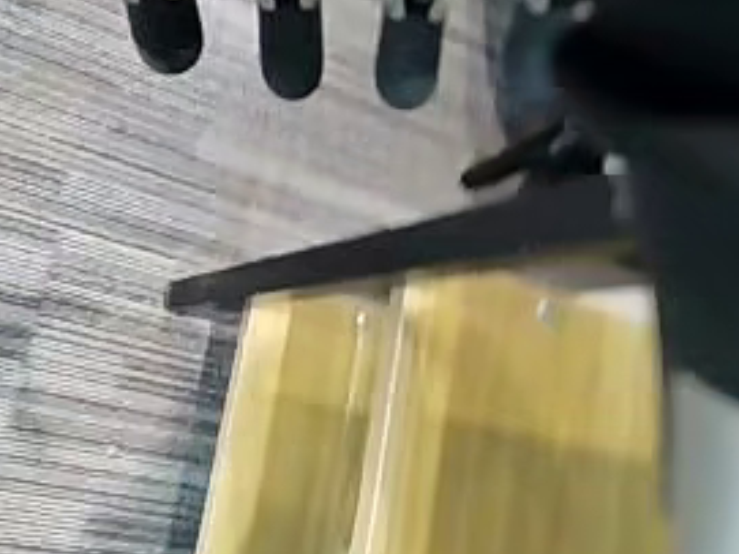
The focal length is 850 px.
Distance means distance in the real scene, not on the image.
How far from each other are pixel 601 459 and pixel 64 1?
0.468 m

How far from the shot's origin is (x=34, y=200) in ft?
1.910

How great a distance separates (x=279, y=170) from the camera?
66.4 cm

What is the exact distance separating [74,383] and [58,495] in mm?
72

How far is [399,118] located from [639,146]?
677 millimetres

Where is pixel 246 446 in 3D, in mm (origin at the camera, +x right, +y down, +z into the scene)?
(-76, 105, 545)

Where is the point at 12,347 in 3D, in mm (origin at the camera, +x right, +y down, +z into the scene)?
(-232, 45, 573)

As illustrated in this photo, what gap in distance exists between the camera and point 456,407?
0.394 meters

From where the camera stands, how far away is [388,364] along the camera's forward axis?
1.264 feet

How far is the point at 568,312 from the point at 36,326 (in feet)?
1.166

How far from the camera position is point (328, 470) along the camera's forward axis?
1.817ft

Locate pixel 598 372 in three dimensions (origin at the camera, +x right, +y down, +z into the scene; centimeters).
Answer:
(11.8, 4.9, 43.5)

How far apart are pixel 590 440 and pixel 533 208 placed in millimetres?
192

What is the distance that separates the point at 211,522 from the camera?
1.772 feet

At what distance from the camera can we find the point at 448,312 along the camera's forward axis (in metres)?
0.393

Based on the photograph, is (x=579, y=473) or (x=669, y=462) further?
(x=579, y=473)

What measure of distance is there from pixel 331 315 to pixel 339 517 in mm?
127

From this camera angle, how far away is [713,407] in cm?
6.3

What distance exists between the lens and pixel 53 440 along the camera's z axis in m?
0.581
